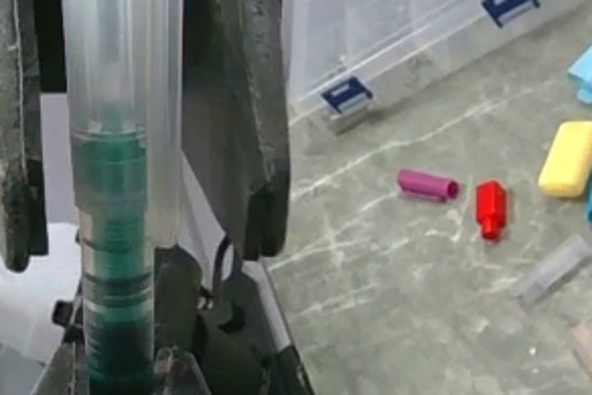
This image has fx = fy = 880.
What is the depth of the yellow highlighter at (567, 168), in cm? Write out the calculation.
Real span ≈ 4.2 cm
Edges: (557, 196), (585, 122)
Span in pixels = √((585 − 557)² + (196 − 122)²) = 79 px
Depth = focal length × real span / span in pixels = 880 × 4.2 / 79 = 46.8 cm
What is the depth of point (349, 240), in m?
0.56
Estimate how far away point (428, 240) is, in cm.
51.5
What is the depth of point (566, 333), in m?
0.42
